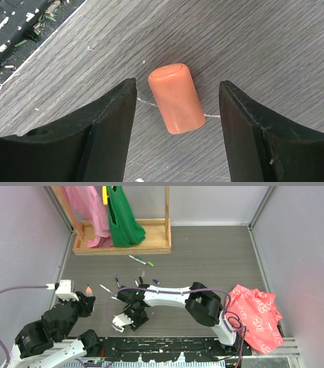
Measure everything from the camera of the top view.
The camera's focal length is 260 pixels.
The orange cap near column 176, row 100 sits 10 millimetres from the gripper's fingertips.
